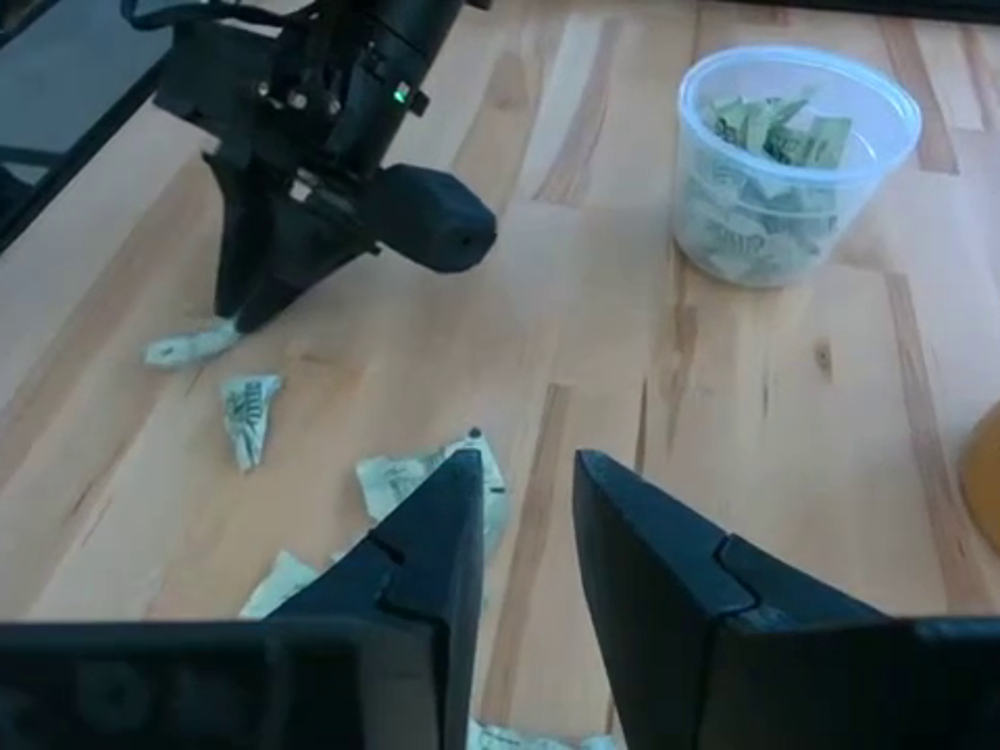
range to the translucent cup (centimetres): 31.1
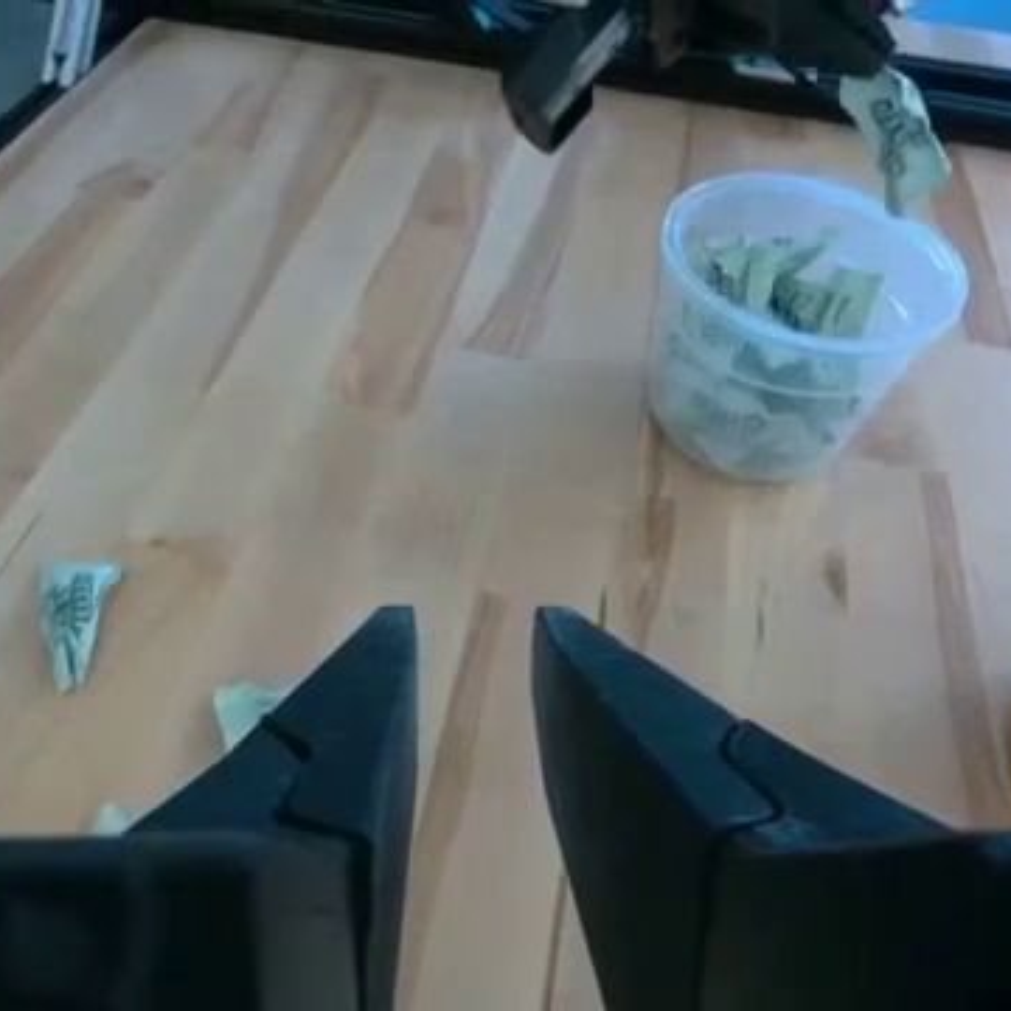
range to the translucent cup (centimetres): 30.8
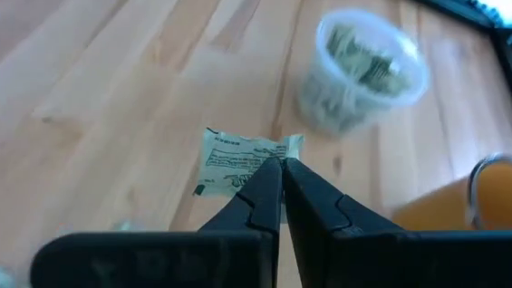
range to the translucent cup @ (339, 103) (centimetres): 25.1
